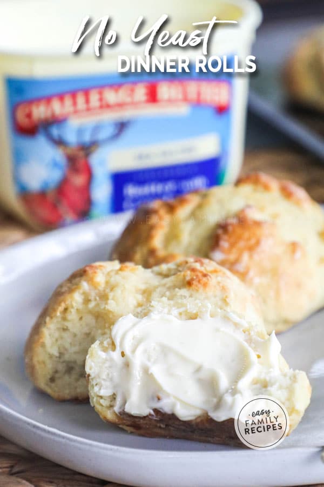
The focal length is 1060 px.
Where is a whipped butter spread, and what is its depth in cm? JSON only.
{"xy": [183, 365], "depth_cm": 29.5}
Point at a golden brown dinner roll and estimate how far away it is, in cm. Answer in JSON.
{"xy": [116, 301], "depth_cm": 31.9}
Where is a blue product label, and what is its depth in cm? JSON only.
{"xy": [115, 140], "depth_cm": 44.5}
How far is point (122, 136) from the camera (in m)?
0.445
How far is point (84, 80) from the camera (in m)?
0.427
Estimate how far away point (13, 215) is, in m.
0.470
